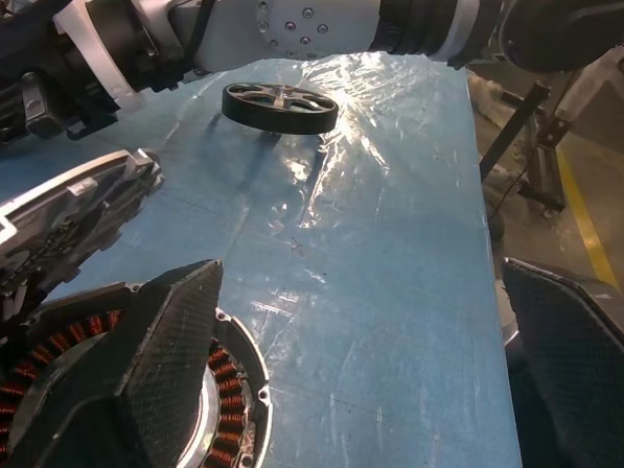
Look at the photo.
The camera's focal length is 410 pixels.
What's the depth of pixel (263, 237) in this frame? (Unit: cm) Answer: 23.2 cm.
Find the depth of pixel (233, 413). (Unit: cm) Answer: I'd estimate 13.3 cm.
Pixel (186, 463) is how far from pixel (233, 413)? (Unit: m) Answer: Around 0.020 m.
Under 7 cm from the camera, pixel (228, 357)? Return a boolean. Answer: false
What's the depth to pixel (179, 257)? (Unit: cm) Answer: Pixel (179, 257) sits about 20.8 cm away.
